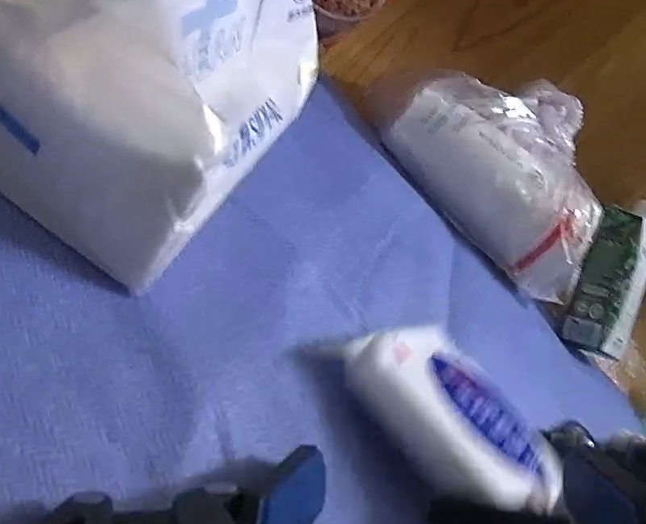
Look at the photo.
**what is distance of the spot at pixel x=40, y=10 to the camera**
0.116 m

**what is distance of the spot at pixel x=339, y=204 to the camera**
0.281 m

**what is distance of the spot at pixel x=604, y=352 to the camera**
0.412 m

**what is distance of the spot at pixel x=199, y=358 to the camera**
0.159 m

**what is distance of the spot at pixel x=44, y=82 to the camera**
0.120 m

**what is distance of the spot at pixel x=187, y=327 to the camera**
0.163 m

